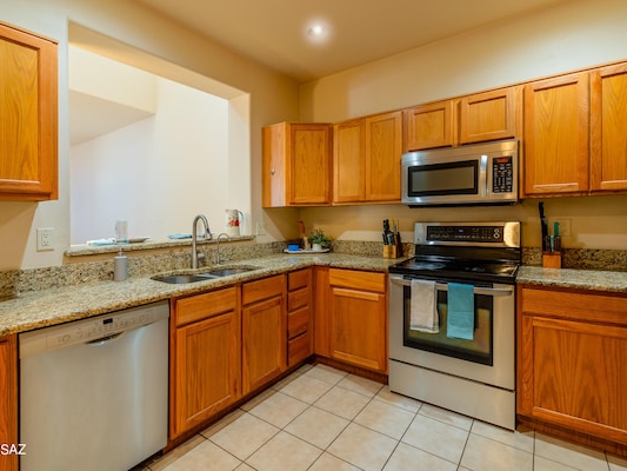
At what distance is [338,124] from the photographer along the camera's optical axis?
3.04m

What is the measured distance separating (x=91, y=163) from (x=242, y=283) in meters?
5.26

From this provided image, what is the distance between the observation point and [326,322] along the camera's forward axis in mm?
2724

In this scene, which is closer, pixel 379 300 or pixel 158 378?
pixel 158 378

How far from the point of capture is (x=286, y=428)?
6.51ft

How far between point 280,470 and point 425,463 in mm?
744

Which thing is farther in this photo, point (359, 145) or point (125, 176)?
point (125, 176)

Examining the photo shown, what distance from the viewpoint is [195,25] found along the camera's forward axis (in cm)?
243

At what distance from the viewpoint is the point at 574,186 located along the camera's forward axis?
209cm

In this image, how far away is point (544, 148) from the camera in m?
2.17

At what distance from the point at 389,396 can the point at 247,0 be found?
9.43ft

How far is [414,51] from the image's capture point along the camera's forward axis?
2.88 metres

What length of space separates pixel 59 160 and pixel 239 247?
4.73 feet

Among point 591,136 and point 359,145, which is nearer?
point 591,136

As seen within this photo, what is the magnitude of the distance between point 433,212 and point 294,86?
199 centimetres

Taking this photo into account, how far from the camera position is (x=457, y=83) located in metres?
2.69

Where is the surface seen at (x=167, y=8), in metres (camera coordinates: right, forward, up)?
(-0.99, 2.22, 1.54)

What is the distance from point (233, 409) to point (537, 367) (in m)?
1.87

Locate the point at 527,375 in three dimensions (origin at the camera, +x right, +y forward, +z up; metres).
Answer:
(1.24, 1.95, -0.81)

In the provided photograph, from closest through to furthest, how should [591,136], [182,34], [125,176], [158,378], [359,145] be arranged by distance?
[158,378] → [591,136] → [182,34] → [359,145] → [125,176]

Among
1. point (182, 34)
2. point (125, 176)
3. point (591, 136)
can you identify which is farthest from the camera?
point (125, 176)

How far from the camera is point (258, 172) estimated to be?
3166 millimetres

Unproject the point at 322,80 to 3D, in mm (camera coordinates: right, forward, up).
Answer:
(93, 3421, 1604)
